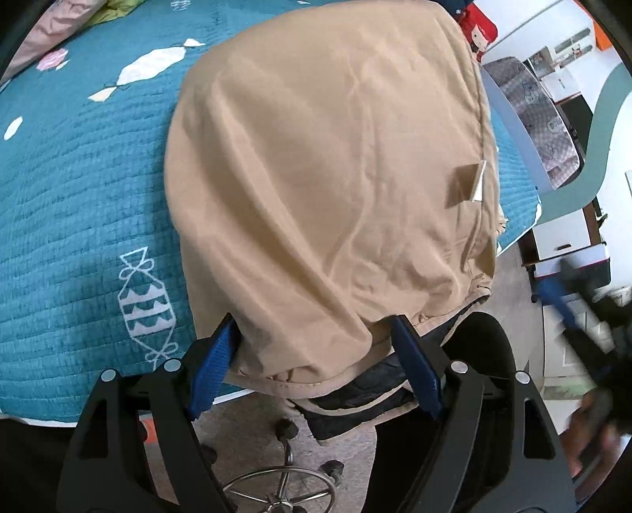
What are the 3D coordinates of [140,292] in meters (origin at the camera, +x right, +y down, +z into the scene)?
(-0.121, 0.026, 0.136)

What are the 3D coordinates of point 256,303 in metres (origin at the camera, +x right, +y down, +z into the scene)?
(-0.023, 0.019, 0.093)

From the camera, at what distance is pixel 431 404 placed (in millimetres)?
66

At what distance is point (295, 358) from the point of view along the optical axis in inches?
3.78

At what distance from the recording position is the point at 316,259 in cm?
10.6

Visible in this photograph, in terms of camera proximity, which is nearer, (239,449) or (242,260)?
(242,260)

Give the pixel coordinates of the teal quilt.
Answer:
(79, 197)

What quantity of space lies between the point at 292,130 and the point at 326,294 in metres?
0.072

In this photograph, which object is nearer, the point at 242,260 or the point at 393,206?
the point at 242,260

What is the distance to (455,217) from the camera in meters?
0.141

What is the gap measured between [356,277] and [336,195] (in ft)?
0.130

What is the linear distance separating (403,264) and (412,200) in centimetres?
3.5

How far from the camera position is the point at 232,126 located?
9.0cm

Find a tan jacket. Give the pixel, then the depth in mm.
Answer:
(327, 177), 103 mm

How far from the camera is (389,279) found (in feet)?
0.406

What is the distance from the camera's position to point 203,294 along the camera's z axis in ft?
0.384

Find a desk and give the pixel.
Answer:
(569, 245)

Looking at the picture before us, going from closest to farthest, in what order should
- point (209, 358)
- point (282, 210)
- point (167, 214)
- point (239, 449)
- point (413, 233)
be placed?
1. point (209, 358)
2. point (282, 210)
3. point (413, 233)
4. point (167, 214)
5. point (239, 449)

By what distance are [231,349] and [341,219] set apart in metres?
0.077

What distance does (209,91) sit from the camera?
86 mm
